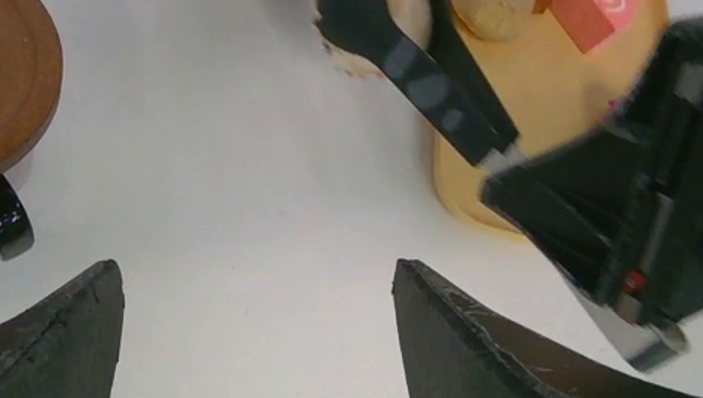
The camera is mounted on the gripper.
**From where the camera is, is the spot at 30,345 the more distant one compared to the spot at 455,244?**
No

**Could you check if the spot at 21,58 is closer to the camera than 600 millimeters?**
Yes

**How far into the scene is the spot at 380,187, counting from the camera (millimetres)? Digits only.**
412

**Estimate how far from the lens the spot at 616,385 is. Measure in millimetres. Digits only.**
83

**Range to the spot at 550,326 (millimetres)? Digits only.**
428

**What distance is the spot at 413,169 from the camera at (millimetres)? Digits only.**
429

